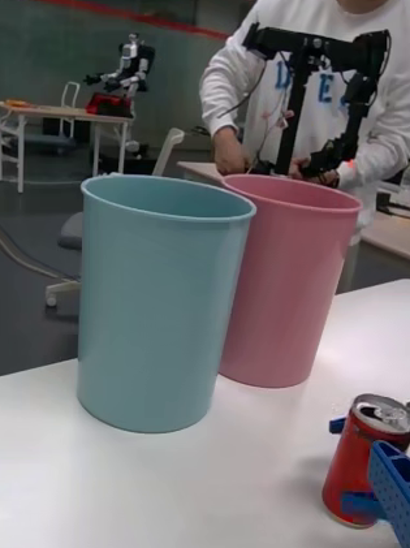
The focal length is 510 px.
- Please identify which of pixel (x=401, y=363) and pixel (x=320, y=539) is nearest the camera.
= pixel (x=320, y=539)
- Pixel (x=224, y=396) — depth, in millimeters? No need to be exact.
= 528
- Can you tell how far pixel (x=409, y=43) is from the camera, in millimeters? No need to be exact.
= 1124
- is pixel (x=18, y=345) further away than 1000 millimetres from cam
(yes/no)
= yes
